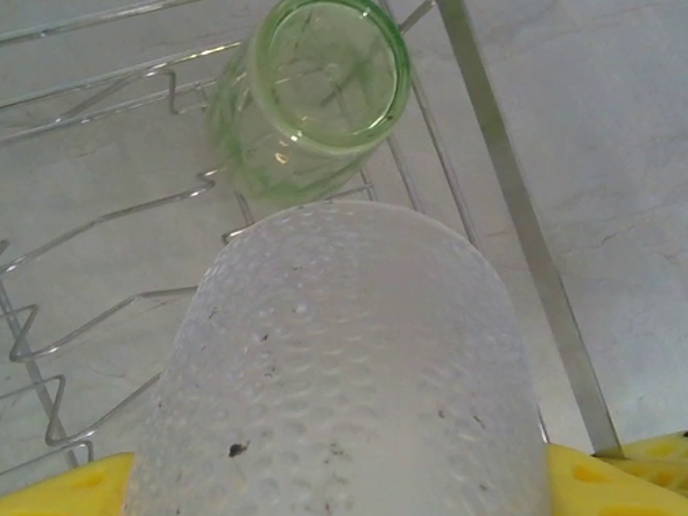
Question: Judging by depth only, is the close frosted cup at <335, 419> nearer to the viewer than the spot at pixel <291, 70>?
a) No b) Yes
Answer: b) Yes

Question: What's the distance to the spot at pixel <314, 467> from the camera position?
a) 8 cm b) 6 cm
Answer: b) 6 cm

Question: From this vantage point, how far off is the spot at pixel <159, 150>?
a) 13 cm b) 9 cm c) 26 cm d) 18 cm
Answer: c) 26 cm

Question: What's the depth of the spot at pixel <561, 276> in this frame?
a) 32 cm b) 15 cm
Answer: a) 32 cm

Question: Give the depth of the spot at pixel <474, 452> relative to the camera.
a) 4 cm b) 12 cm c) 2 cm d) 7 cm
Answer: d) 7 cm

Question: Identify whichever of the spot at pixel <455, 171> and the spot at pixel <33, 172> lies farther from the camera.
a) the spot at pixel <455, 171> b) the spot at pixel <33, 172>
Answer: a) the spot at pixel <455, 171>

